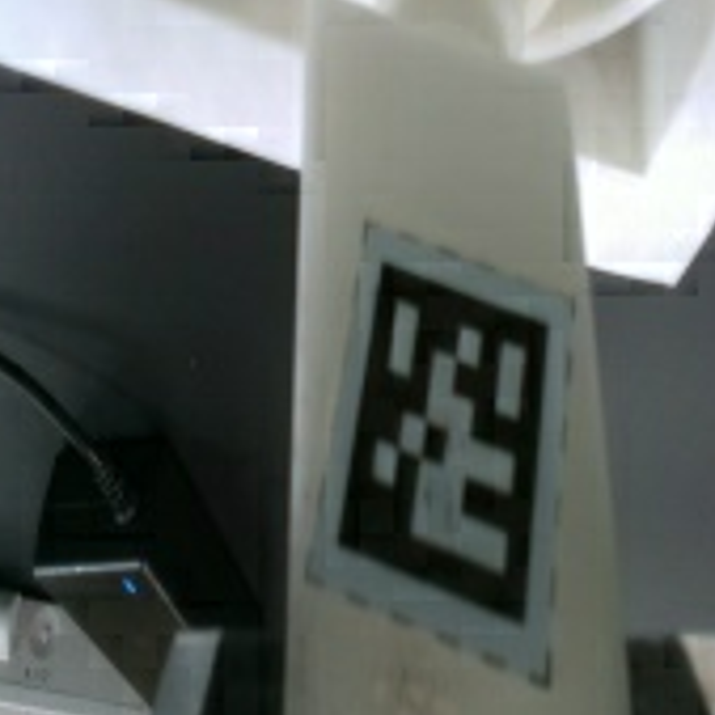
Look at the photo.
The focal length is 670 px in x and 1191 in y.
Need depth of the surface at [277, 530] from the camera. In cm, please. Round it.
31 cm.
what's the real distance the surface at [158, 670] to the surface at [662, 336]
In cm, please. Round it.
23 cm.
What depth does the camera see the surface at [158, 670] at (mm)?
317 mm.
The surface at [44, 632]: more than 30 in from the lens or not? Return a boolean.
False
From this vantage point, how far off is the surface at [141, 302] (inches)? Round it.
9 in.
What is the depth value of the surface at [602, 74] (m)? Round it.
0.15 m.
